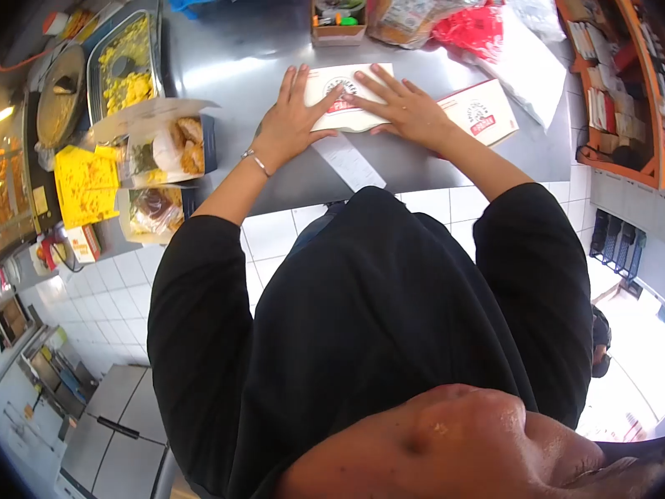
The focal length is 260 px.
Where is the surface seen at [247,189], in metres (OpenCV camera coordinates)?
(-0.118, -0.082, 0.331)

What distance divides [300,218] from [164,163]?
925 millimetres

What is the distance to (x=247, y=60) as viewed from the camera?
24.35 inches

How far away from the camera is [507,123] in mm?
361

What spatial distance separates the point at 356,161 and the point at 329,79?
0.16 metres

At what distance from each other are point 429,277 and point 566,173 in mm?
673

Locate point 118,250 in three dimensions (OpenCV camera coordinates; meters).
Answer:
(-0.606, 0.004, 0.531)

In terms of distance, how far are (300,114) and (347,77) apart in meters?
0.10

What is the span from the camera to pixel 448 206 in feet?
4.56

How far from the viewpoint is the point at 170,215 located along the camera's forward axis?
437 millimetres

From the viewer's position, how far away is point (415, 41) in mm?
333

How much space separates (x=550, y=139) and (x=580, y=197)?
5.393 feet

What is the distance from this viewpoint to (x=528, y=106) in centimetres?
37.5

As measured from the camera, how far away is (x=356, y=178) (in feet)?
1.51

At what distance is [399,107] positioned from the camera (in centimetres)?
33.8

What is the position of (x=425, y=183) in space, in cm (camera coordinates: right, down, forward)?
(18.7, -13.4, 47.7)

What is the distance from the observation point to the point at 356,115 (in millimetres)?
364
